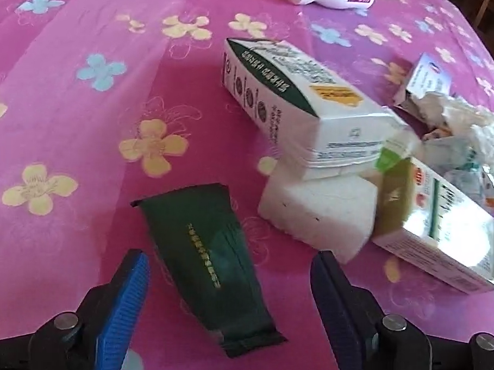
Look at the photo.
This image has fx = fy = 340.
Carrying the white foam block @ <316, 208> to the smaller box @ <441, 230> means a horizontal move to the right in the frame.
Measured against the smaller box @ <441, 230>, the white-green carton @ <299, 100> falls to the left in the image.
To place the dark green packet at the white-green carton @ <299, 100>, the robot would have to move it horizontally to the right in the image.
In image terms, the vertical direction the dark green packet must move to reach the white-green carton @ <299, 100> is up.
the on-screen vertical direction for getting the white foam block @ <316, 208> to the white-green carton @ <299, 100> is up
